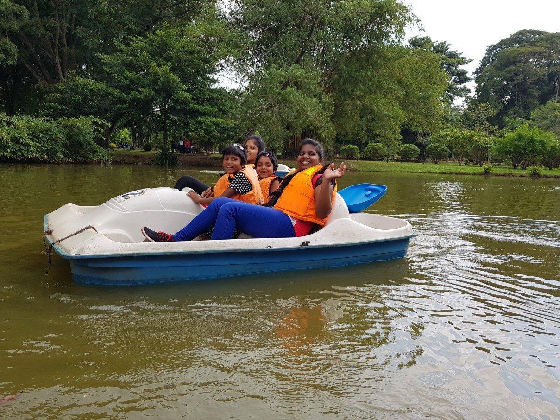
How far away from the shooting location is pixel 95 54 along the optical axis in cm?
2445

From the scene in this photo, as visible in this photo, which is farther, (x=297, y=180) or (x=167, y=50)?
(x=167, y=50)

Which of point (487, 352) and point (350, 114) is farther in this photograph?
point (350, 114)

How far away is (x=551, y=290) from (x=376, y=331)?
206 cm

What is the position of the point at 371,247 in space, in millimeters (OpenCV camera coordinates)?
(939, 388, 4793)

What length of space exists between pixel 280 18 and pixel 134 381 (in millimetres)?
20625

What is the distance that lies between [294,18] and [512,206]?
46.6ft

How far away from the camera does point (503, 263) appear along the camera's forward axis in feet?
16.7

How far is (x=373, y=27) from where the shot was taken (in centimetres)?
2157

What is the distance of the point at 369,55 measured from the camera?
22.4m

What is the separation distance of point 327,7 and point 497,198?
42.9ft

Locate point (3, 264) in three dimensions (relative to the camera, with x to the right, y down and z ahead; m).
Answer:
(-2.57, 0.50, 4.35)

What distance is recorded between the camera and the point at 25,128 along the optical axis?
56.3 ft

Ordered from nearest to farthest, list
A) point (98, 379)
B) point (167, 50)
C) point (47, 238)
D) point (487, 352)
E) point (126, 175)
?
point (98, 379), point (487, 352), point (47, 238), point (126, 175), point (167, 50)

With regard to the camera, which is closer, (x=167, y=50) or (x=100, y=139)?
(x=167, y=50)

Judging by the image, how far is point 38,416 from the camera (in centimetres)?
201

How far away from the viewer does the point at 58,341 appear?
275cm

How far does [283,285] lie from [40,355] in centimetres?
197

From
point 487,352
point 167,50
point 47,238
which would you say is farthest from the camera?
point 167,50

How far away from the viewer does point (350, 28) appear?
70.1ft

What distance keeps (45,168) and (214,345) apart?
15.9 m

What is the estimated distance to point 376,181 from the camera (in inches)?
693

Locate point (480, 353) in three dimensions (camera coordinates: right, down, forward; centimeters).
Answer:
(122, 87, 284)
